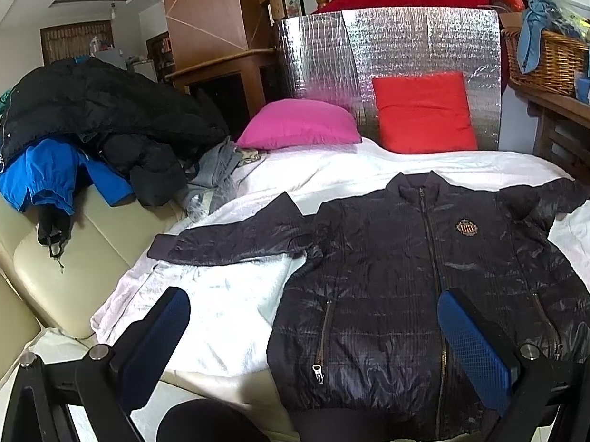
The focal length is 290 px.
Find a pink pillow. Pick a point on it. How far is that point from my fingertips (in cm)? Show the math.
Where the fingertips would meet: pixel (311, 277), depth ~ 13.1 cm
Pink pillow: pixel (299, 123), depth ~ 92.7 cm
Ahead = object depth - fingertip depth = 92.7 - 13.1 = 79.6 cm
Right of the fingertips ~ -4.0 cm
Down from the fingertips ~ -28.6 cm
Straight-line distance = sqrt(ahead**2 + right**2 + down**2) = sqrt(79.6**2 + (-4.0)**2 + (-28.6)**2) = 84.7 cm
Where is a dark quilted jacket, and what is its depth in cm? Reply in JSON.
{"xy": [427, 283], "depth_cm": 45.8}
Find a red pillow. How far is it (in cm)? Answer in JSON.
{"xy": [425, 112], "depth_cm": 112.6}
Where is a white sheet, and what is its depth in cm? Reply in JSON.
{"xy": [217, 297], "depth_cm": 52.5}
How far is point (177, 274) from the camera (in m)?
0.596
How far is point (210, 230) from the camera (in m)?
0.689
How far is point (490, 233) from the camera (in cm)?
53.7
